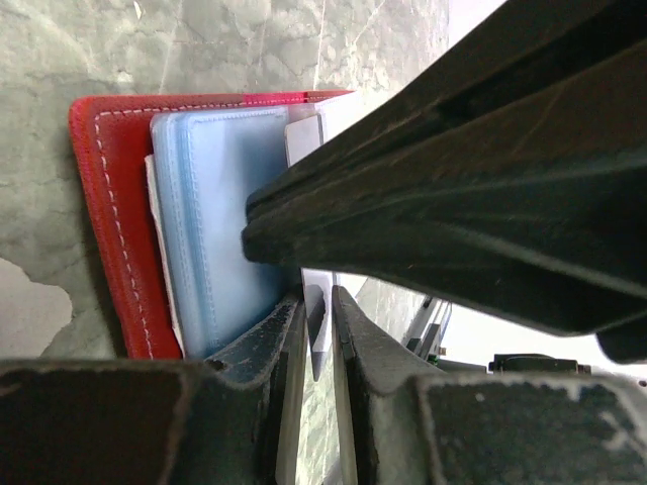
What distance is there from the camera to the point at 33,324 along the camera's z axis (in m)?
0.071

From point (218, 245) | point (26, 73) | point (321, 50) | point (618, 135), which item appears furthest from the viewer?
point (321, 50)

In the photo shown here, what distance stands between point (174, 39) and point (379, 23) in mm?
196

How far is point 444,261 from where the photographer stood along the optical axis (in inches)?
3.45

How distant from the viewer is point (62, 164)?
7.4cm

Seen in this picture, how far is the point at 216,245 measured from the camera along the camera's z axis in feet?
0.311

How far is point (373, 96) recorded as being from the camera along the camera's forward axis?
0.809 feet

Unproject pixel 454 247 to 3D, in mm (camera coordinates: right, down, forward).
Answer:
(28, 0, 83)

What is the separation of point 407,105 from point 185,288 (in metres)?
0.060

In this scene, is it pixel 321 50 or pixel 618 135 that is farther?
pixel 321 50

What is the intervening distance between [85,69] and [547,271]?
0.107 metres

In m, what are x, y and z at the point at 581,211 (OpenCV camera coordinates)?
(0.047, -0.006, 0.071)

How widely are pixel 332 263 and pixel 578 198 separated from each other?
47 millimetres

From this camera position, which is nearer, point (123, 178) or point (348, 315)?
point (123, 178)

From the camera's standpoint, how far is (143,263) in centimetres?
8.3

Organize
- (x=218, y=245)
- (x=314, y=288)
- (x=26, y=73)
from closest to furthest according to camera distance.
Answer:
(x=26, y=73) < (x=218, y=245) < (x=314, y=288)

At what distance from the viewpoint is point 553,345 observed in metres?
0.627

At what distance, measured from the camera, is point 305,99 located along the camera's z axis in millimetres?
148

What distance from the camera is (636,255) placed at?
0.071 m

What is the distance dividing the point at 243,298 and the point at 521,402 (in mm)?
83

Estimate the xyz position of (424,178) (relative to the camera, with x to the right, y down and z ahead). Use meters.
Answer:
(0.015, -0.010, 0.060)

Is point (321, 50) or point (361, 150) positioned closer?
point (361, 150)
